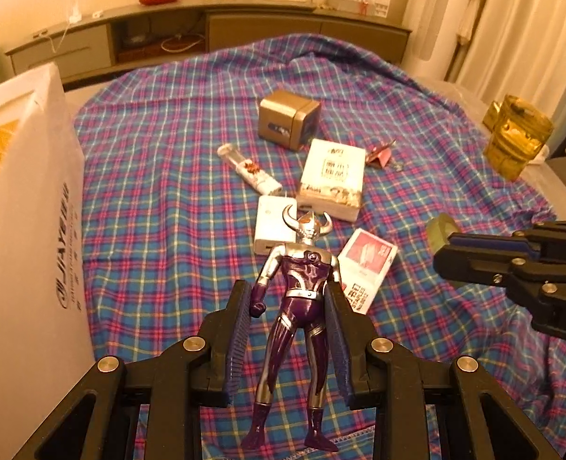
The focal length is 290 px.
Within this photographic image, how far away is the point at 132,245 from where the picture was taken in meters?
0.209

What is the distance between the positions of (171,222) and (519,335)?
287 millimetres

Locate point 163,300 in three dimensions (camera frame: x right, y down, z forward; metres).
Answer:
(-0.083, 0.050, 0.186)

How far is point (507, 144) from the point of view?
0.962ft

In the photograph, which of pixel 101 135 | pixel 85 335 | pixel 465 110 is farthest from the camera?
pixel 465 110

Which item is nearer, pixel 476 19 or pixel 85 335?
pixel 85 335

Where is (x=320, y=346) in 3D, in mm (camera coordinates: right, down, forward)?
(15, 49, 114)

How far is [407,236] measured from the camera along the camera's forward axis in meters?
0.242

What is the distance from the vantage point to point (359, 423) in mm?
147

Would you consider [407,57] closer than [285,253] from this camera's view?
No

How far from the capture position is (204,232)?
226 mm

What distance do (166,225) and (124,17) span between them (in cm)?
135.7

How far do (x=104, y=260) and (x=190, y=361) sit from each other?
0.169 meters

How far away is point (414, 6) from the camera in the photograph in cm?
124.1

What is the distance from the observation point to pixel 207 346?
0.079m

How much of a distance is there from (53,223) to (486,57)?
213.0cm

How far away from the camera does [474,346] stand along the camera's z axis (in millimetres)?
160

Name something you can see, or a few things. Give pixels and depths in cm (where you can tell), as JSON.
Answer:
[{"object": "plaid-covered table", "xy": [158, 194], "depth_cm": 24.4}, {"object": "white container", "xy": [8, 231]}]
